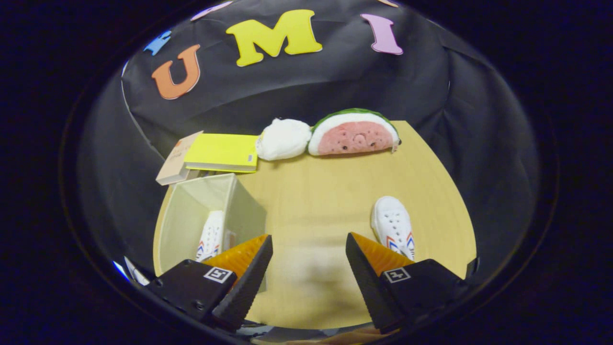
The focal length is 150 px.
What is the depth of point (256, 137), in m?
0.547
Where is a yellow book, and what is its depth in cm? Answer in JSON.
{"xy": [223, 152], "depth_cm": 45.6}
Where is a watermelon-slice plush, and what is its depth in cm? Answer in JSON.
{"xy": [354, 134], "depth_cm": 41.1}
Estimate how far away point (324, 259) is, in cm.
27.7
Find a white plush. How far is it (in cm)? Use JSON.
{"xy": [284, 139], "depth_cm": 43.2}
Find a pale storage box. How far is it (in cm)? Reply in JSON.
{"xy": [191, 210], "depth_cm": 31.7}
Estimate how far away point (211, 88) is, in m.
0.434
